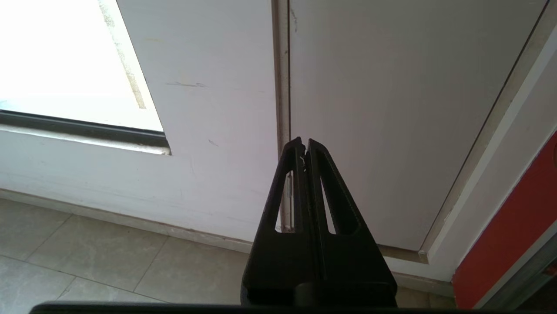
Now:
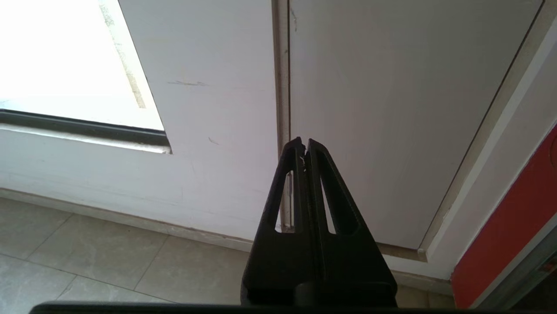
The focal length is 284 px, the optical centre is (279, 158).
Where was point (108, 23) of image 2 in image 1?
[107, 23]
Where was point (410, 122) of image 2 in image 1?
[411, 124]
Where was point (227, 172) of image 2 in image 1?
[227, 174]
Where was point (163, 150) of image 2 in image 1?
[163, 151]
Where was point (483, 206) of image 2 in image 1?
[484, 208]
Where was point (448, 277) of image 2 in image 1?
[449, 279]
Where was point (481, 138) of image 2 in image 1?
[483, 139]
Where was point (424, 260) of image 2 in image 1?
[425, 261]
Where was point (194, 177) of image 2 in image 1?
[194, 178]
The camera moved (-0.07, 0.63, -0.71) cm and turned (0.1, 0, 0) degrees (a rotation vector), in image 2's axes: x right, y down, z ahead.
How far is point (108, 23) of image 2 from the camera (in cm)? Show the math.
In image 1: (107, 23)
Lens distortion: small
With the camera's turn undone = (107, 23) rotated by (-0.1, 0, 0) degrees = (107, 24)
Parallax in x = 107 - 108 = -1 px, too small to triangulate
Depth by eye ≈ 84.8 cm
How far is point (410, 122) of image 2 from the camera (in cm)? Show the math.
In image 1: (411, 124)
Lens distortion: small
With the camera's turn undone = (411, 124) rotated by (-0.1, 0, 0) degrees = (411, 125)
Parallax in y = 125 - 122 = 3 px, too small to triangulate
Depth by eye ≈ 75.5 cm
